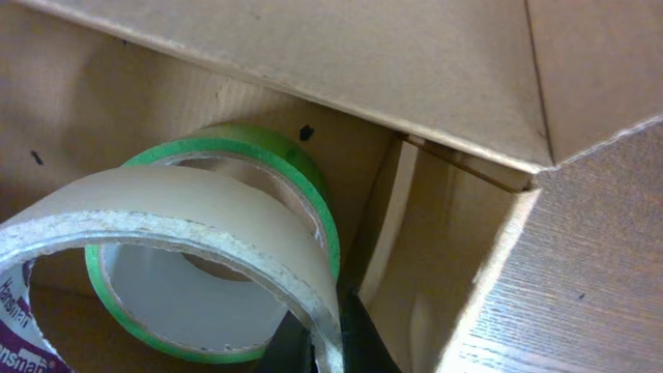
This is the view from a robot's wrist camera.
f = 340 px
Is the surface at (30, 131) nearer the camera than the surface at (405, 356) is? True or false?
false

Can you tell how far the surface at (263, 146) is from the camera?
Roughly 11.6 centimetres.

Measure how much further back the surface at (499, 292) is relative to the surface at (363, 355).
It's 13.0 centimetres farther away.

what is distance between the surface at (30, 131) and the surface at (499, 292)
That's roughly 25.2 centimetres.

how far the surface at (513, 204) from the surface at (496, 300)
The distance is about 14.8 centimetres.

